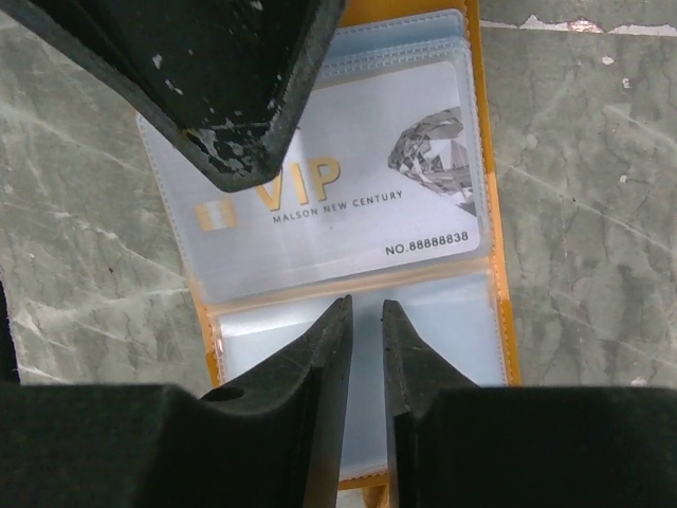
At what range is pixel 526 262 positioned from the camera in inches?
5.80

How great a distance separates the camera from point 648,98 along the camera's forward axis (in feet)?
0.43

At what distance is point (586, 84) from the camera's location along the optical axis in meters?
0.13

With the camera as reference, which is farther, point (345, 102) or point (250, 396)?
point (345, 102)

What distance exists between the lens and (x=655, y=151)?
134 millimetres

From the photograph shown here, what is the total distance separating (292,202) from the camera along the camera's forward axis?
0.14 m

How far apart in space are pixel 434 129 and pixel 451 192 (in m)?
0.02

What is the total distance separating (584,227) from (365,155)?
2.99 inches

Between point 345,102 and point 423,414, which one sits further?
point 345,102

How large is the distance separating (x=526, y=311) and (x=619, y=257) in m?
0.04

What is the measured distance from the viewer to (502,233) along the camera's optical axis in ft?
0.48

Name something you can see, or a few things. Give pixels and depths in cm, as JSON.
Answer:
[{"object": "top credit card", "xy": [349, 201], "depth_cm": 13.4}, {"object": "desk", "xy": [645, 212], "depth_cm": 13.9}]

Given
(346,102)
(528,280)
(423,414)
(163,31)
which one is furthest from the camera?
(528,280)

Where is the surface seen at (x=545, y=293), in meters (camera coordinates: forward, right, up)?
(0.149, 0.070, -0.013)

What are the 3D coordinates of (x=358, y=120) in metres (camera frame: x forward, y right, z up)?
(0.127, 0.006, 0.037)

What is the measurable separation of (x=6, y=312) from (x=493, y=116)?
6.98 inches

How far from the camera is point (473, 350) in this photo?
0.15 m

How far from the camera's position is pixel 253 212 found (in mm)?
138
